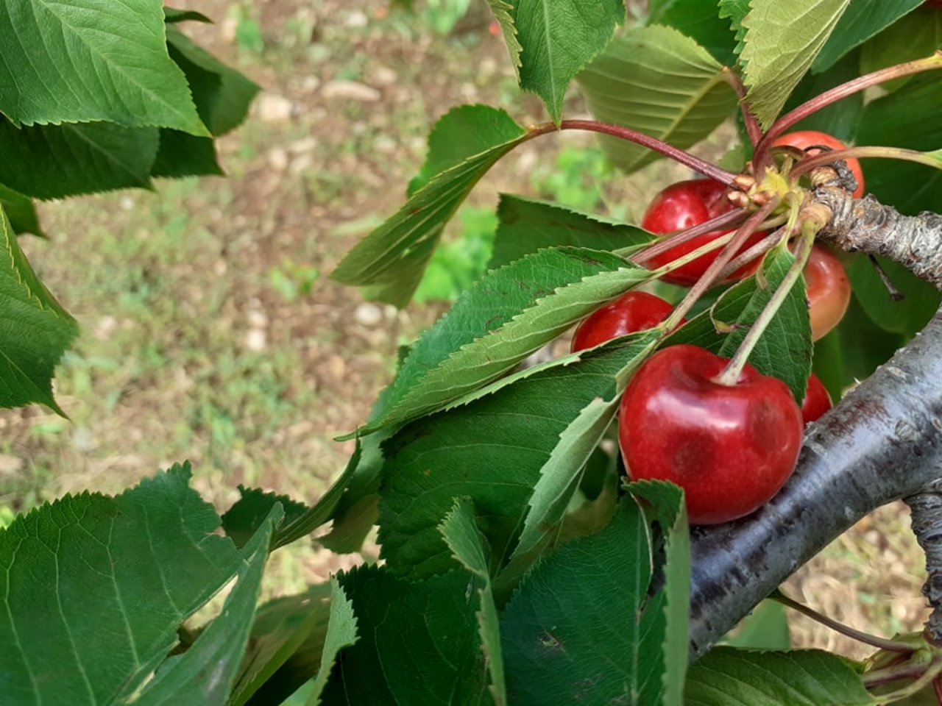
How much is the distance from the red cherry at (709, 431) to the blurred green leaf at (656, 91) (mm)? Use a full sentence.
The distance of the red cherry at (709, 431) from the blurred green leaf at (656, 91) is about 98 mm.
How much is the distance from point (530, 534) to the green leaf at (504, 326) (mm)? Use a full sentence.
The distance of point (530, 534) from the green leaf at (504, 326) is about 31 mm.
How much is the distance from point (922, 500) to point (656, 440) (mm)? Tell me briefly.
The distance of point (922, 500) from point (656, 440) is about 54 mm.
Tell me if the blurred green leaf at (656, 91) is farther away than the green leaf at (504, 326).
yes
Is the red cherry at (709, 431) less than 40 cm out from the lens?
yes
